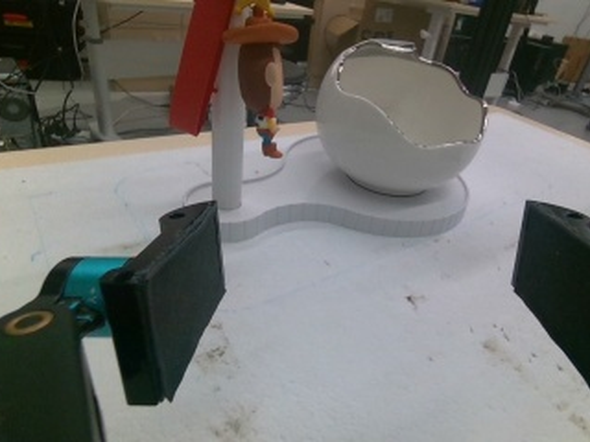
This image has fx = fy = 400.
From the camera's view, relative to the white post stand at (229, 111), the white bowl at (401, 113) is on the right.
the white post stand at (229, 111) is the destination; in depth from the camera, the white bowl at (401, 113) goes closer
